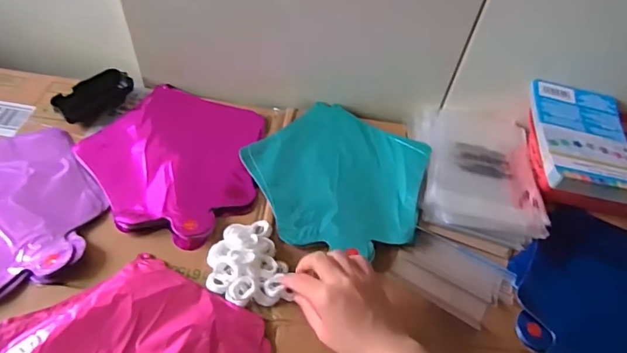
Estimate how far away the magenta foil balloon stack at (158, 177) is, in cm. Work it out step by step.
Endpoints: (115, 225), (265, 120)
True size ≈ 24.3 cm
Apparent size = √((265 - 115)² + (225 - 120)²) = 183 px
Focal length ≈ 460 px
Distance = focal length × true size / apparent size = 460 × 24.3 / 183 = 61.1 cm
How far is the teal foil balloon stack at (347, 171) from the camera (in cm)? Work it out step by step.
Endpoints: (240, 157), (430, 157)
True size ≈ 25.0 cm
Apparent size = 430 - 240 = 190 px
Distance = focal length × true size / apparent size = 460 × 25.0 / 190 = 60.5 cm
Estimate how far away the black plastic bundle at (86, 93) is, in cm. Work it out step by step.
Endpoints: (63, 116), (132, 78)
True size ≈ 11.2 cm
Apparent size = √((132 - 63)² + (116 - 78)²) = 79 px
Distance = focal length × true size / apparent size = 460 × 11.2 / 79 = 65.2 cm
